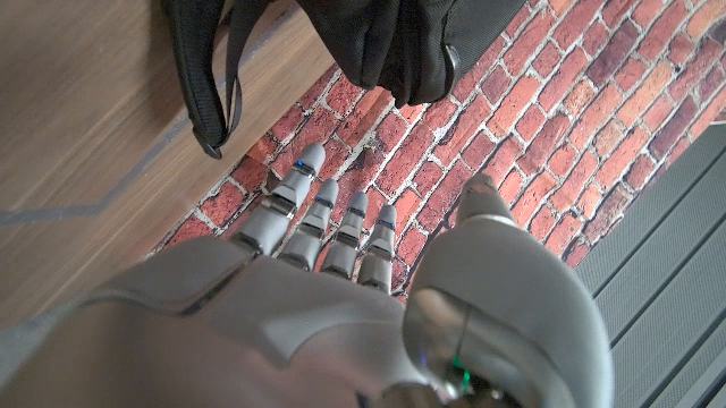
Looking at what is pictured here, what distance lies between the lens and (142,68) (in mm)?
216

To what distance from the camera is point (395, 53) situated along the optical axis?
0.194m

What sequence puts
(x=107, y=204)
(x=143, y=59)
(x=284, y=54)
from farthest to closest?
(x=284, y=54)
(x=107, y=204)
(x=143, y=59)

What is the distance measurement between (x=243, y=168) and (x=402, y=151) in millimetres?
380

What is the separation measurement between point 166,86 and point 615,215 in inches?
41.04

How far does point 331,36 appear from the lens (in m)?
0.176

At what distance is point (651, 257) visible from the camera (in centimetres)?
130.3

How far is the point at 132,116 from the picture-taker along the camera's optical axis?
0.245m

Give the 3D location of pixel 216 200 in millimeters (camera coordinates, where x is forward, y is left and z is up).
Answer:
(589, 354, 28)

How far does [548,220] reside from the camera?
0.707 metres

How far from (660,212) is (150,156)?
2.205m

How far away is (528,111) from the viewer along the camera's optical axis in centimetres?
67.1

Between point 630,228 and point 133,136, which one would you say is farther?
point 630,228

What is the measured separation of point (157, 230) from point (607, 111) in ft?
3.735

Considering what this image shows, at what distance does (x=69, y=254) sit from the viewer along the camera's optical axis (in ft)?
1.085

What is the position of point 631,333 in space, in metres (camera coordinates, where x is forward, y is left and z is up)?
(1.171, -1.223, -0.519)

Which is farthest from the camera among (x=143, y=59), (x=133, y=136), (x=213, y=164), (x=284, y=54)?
(x=213, y=164)

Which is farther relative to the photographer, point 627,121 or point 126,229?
point 627,121

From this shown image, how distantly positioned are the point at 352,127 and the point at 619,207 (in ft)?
2.616

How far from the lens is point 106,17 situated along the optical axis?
0.168 m

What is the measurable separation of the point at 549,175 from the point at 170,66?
827mm

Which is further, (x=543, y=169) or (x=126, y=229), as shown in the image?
(x=543, y=169)

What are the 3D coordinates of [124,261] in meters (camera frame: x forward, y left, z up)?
(0.483, 0.467, -0.085)
